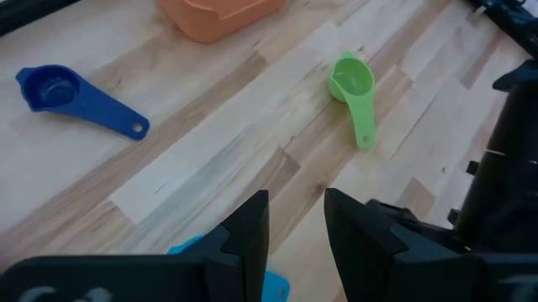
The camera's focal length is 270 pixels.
For a straight-on approach to the green cup, shift the end effector 11.3 centimeters to the right and 2.0 centimeters up.
Laterally, the blue handle at <59, 92> lies away from the gripper tips by 24.8 centimeters to the left.
Depth-wise, along the approach, the green cup lies in front of the fingers by 33.7 centimeters.
Looking down the gripper's axis, the fingertips are behind the blue handle at <59, 92> by 20.8 centimeters.
In the gripper's frame, the blue handle at <59, 92> sits relative to its pointing line, up or down, at 1.7 centimeters up.
